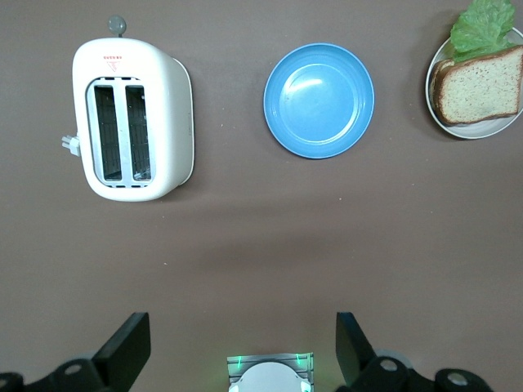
[INFO] TCP to the toaster at [133, 142] along tool axis: 12.1 in.
[INFO] lateral gap from the fingertips to the toaster at [133, 142]: Left 7.1 in.
[INFO] in-hand camera vertical offset from the gripper axis to the toaster at [133, 142]: Up 4.7 in.
